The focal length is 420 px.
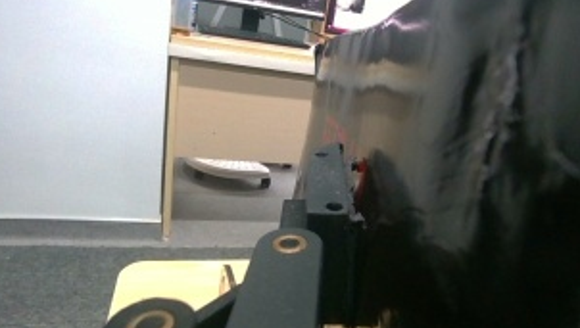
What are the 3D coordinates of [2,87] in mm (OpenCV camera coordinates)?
(-852, -230, 1283)

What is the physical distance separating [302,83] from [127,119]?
596 mm

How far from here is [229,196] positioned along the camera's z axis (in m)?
1.939

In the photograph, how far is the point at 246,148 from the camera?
4.977 feet

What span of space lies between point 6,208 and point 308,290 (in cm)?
165.1

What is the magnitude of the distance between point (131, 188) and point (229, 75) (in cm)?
52.2

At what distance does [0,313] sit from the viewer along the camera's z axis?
1.149m

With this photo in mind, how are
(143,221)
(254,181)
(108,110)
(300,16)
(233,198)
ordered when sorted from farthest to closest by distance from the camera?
(254,181) → (233,198) → (300,16) → (143,221) → (108,110)

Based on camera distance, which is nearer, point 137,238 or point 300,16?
point 137,238

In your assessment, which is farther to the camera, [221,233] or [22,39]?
[221,233]

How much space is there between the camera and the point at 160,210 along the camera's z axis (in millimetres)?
1532

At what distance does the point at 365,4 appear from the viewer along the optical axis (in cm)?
173.2

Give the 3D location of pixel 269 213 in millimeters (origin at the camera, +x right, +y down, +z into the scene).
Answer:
(-84, 217, 1836)

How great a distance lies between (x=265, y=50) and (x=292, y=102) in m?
0.205

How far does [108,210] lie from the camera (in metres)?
1.493

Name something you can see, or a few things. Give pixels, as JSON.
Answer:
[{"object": "glossy dark cover", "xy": [536, 164]}]

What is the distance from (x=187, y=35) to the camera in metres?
1.396

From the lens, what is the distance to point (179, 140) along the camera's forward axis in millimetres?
1460
